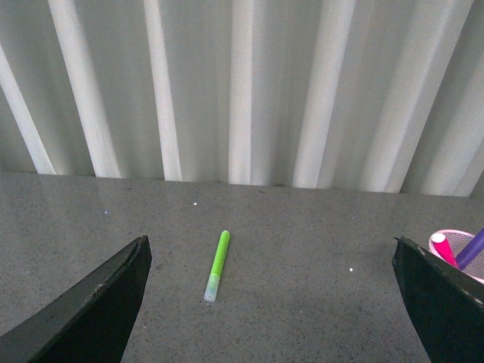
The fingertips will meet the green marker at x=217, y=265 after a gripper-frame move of 4.6 centimeters left, 26.4 centimeters down and 26.0 centimeters forward.
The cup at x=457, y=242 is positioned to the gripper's right.
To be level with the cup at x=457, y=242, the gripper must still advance 24.1 centimeters.
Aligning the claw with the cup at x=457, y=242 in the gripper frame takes 29.0 centimeters right and 20.5 centimeters down.
